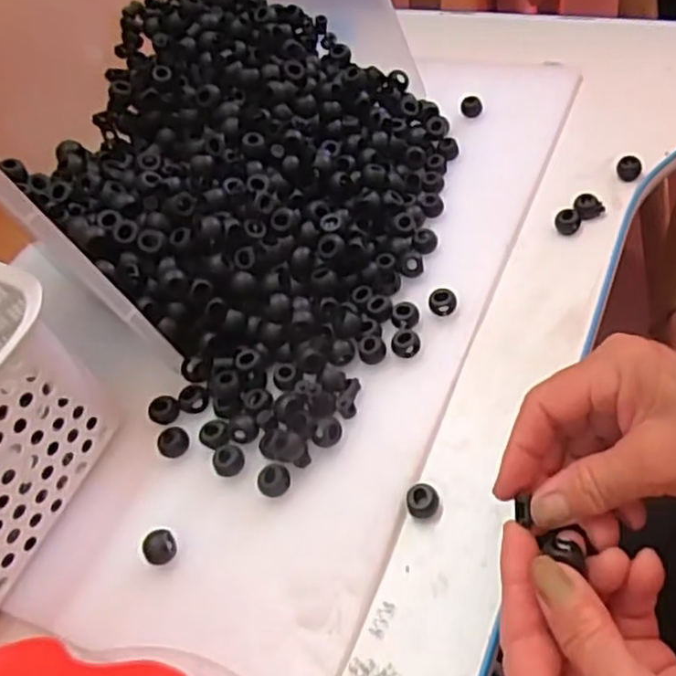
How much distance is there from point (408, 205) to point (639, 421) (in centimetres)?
26.2

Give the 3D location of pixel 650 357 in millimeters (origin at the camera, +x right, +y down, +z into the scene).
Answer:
(130, 8, 277)

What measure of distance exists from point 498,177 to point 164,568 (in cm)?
34.5

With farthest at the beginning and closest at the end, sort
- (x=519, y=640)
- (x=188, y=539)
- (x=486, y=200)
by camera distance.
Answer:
(x=486, y=200) → (x=188, y=539) → (x=519, y=640)

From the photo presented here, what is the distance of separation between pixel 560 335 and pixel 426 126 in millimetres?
208

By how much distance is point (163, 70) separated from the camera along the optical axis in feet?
1.71

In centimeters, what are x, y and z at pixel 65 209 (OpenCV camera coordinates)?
(-17.1, -8.3, 47.4)

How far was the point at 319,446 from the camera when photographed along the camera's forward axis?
1.330 feet

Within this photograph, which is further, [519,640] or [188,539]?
[188,539]

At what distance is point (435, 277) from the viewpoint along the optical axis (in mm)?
462

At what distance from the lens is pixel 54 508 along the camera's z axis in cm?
42.6

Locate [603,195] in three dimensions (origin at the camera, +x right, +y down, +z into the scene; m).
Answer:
(0.191, -0.102, 0.478)

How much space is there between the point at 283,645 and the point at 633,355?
21.9 centimetres

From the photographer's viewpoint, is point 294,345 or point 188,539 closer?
point 188,539

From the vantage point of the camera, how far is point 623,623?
29.1 centimetres

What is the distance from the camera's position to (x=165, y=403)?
45.5cm

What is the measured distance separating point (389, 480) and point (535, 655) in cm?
13.6

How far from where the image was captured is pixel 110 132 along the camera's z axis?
532 mm

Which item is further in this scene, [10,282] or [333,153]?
[333,153]

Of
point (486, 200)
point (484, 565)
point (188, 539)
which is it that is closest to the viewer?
point (484, 565)

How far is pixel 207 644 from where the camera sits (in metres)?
0.36

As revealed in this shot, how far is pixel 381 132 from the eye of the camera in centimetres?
51.5

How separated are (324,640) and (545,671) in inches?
4.80
